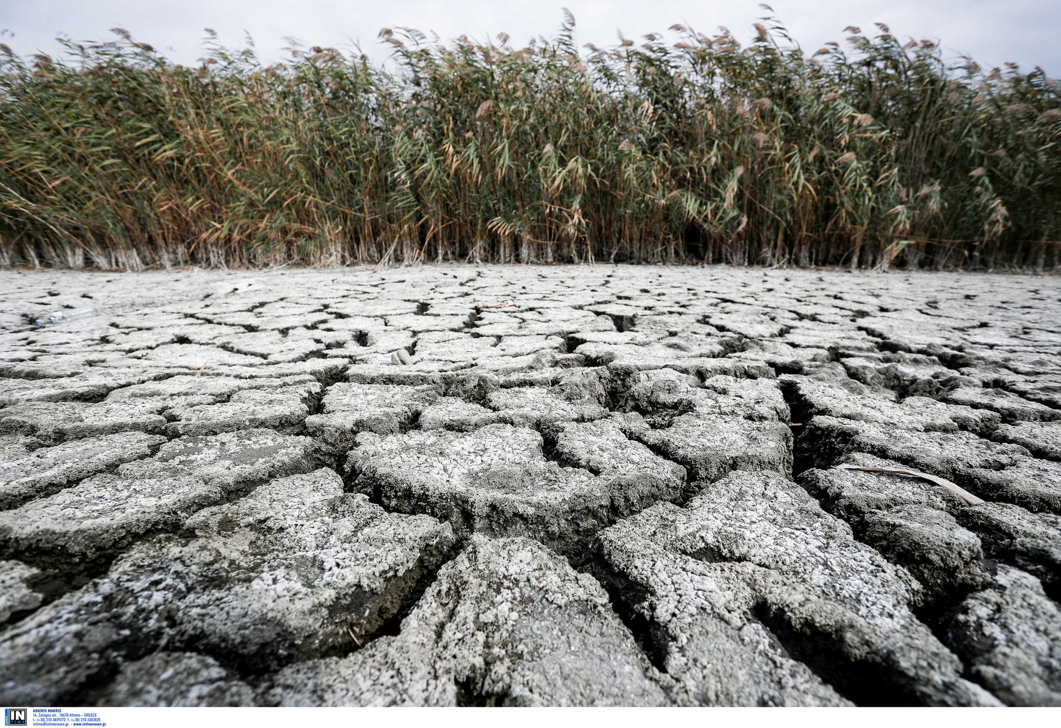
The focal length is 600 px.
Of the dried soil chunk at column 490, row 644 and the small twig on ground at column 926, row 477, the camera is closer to the dried soil chunk.
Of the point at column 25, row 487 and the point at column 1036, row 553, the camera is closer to the point at column 1036, row 553.
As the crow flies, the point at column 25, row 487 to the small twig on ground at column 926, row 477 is 83.6 cm.
